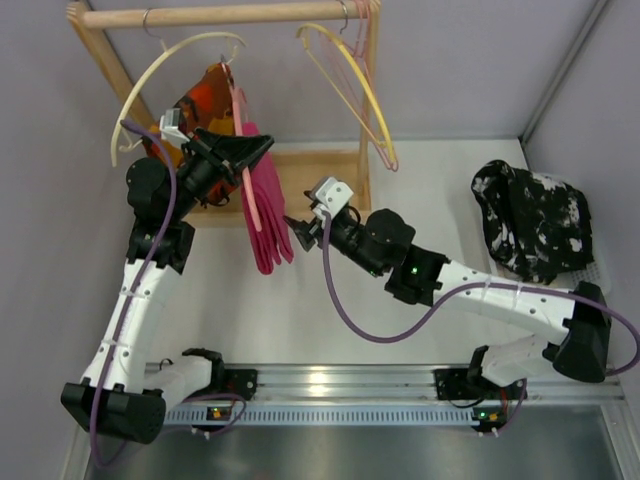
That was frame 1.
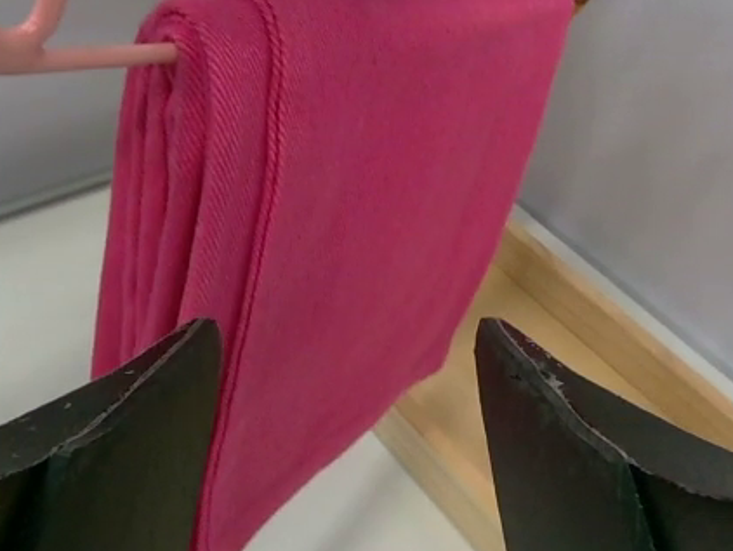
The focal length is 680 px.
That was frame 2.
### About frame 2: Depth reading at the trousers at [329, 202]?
21.4 cm.

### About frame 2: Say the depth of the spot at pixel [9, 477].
6.5 cm.

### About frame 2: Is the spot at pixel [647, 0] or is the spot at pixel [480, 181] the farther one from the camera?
The spot at pixel [647, 0].

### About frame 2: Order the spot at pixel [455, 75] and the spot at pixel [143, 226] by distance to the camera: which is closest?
The spot at pixel [143, 226].

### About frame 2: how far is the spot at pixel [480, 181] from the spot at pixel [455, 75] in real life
8.4 cm.

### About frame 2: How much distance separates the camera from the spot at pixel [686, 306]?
68.5 cm.

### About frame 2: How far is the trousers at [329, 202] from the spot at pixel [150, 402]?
12.4 cm.

